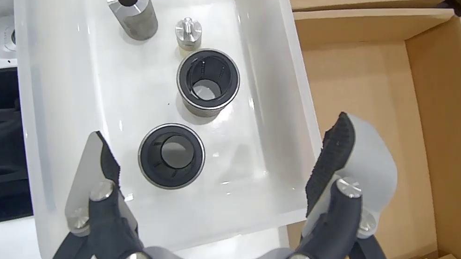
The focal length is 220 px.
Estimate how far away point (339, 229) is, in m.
0.068
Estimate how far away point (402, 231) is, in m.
0.267
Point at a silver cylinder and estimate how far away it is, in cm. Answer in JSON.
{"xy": [134, 7], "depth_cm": 19.9}
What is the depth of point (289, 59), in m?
0.169
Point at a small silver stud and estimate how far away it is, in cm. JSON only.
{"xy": [188, 32], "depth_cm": 20.2}
